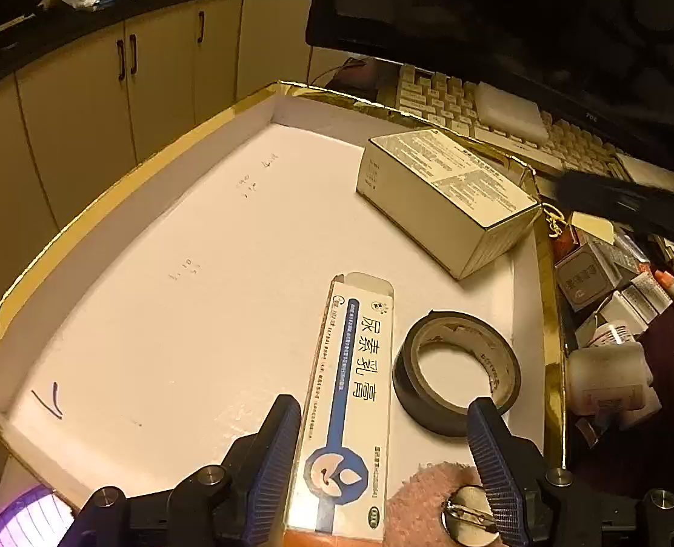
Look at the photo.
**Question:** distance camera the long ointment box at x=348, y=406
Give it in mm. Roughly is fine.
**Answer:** About 124 mm.

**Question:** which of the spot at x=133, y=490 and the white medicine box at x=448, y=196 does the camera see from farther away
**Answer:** The white medicine box at x=448, y=196.

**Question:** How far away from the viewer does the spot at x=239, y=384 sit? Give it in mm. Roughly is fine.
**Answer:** About 146 mm.

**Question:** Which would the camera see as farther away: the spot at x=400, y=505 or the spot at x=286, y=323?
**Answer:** The spot at x=286, y=323.

